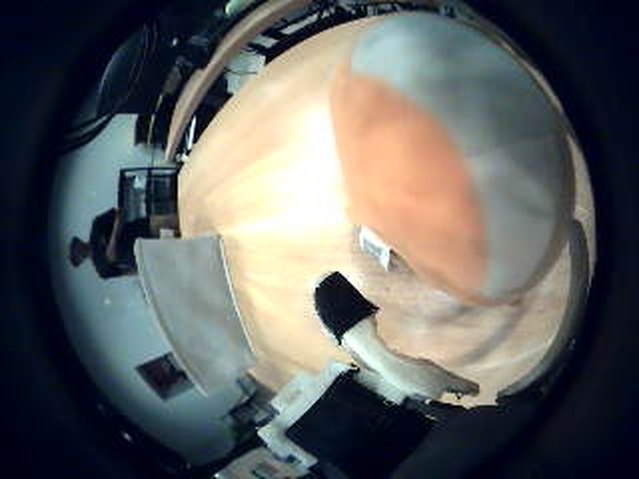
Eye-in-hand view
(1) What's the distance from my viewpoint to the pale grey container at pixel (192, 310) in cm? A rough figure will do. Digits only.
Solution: 20
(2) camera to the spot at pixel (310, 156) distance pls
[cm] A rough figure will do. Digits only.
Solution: 14
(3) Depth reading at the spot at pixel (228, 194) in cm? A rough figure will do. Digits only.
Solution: 23
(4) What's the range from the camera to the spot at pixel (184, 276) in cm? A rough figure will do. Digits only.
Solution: 19
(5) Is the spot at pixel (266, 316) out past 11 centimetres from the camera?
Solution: Yes
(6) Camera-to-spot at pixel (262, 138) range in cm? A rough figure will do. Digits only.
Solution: 17
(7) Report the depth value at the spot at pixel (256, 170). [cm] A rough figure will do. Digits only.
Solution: 18
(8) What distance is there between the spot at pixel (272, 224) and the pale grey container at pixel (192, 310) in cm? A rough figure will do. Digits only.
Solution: 21
